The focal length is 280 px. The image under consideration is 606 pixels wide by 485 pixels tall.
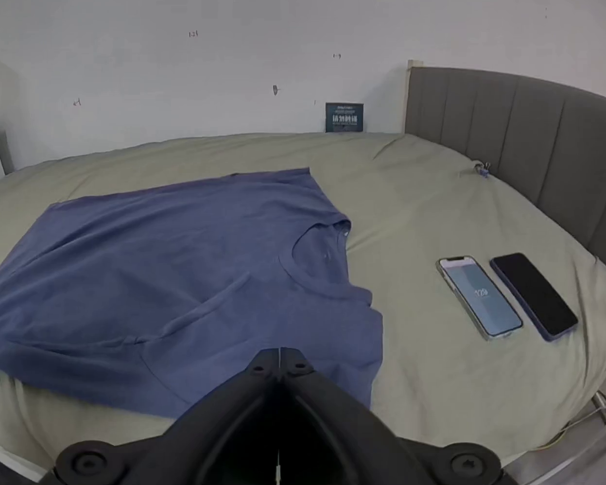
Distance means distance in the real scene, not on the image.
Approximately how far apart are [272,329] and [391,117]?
1.235 meters

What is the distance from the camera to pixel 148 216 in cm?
44.6

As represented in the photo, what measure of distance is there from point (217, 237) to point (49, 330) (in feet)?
0.910

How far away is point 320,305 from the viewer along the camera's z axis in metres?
0.296

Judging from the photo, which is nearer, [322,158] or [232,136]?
[322,158]

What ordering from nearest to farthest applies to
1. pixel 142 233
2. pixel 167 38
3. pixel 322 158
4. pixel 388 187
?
1. pixel 142 233
2. pixel 388 187
3. pixel 322 158
4. pixel 167 38

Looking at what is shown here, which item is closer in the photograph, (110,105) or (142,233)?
(142,233)

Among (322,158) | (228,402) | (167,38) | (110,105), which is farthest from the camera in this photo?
(110,105)

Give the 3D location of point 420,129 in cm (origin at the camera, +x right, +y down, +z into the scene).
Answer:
(47.2, -44.0, 98.0)

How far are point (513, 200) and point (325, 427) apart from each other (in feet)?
2.145

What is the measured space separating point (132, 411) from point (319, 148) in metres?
0.794

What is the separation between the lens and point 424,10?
0.898 m

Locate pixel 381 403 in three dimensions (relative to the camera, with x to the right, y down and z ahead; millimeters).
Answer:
(72, 142, 213)

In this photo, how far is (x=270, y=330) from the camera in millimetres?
267

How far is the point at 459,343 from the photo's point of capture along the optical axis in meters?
0.263

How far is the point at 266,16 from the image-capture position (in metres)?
0.883

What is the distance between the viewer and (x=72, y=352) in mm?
209

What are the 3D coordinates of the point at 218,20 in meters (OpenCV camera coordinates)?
(-0.330, -0.924, 0.864)

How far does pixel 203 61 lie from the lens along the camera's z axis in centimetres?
95.4

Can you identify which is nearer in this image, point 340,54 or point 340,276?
point 340,276

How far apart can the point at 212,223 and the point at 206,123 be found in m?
0.876

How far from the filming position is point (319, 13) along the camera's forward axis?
0.899 meters

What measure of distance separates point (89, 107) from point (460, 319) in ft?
5.113
